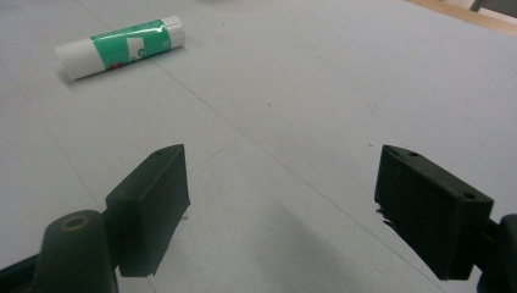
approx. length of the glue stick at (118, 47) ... 10 cm
